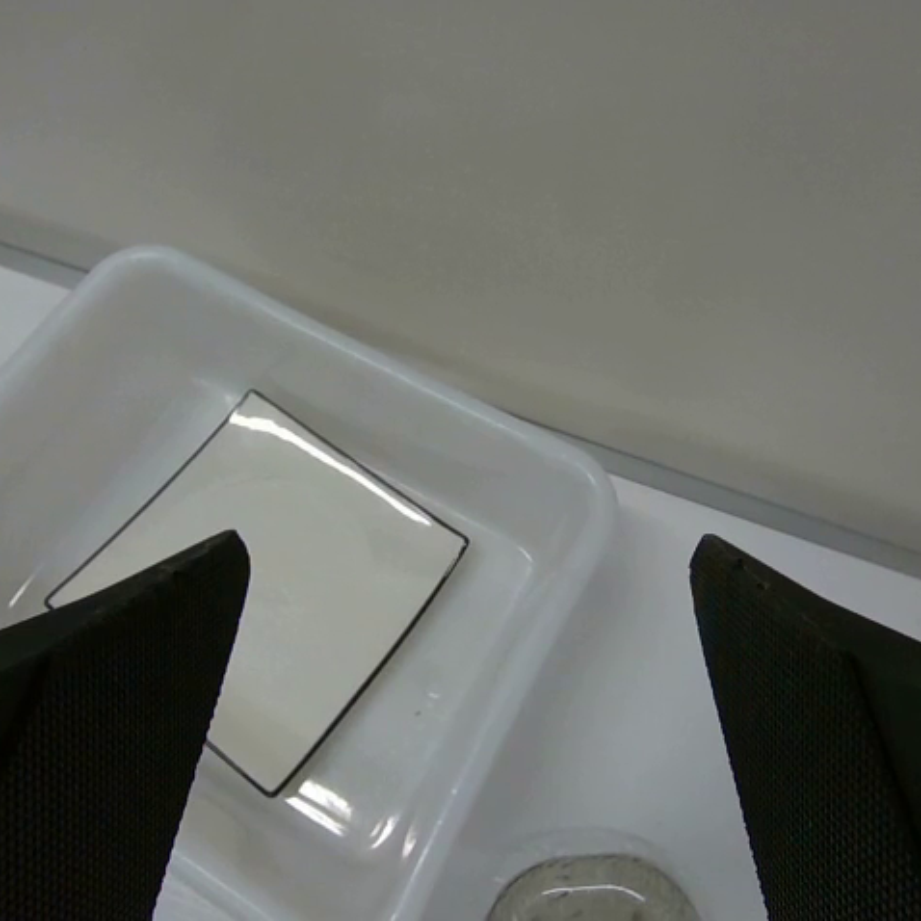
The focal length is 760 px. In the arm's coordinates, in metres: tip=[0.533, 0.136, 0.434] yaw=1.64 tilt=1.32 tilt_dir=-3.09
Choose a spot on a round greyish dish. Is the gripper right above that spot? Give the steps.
Round greyish dish: at (615, 887)
Where the gripper would land: (460, 740)
Error right in the picture ≈ 0.103 m
Error up in the picture ≈ -0.089 m
Picture right, in the arm's axes = (cos(yaw), sin(yaw)) = (cos(1.64), sin(1.64)) = (-0.069, 0.998)
Picture up, in the arm's axes = (-sin(yaw), cos(yaw)) = (-0.998, -0.069)
Move = error right × picture right + error up × picture up = 0.103 × (-0.069, 0.998) + (-0.089) × (-0.998, -0.069) = (0.082, 0.109) m
New position = tip + move = (0.533, 0.136) + (0.082, 0.109) = (0.615, 0.245) m
Length of the move = √(0.082² + 0.109²) = 0.136 m
Lined up (within 0.02 m)? 0.136 ≥ 0.02, so no
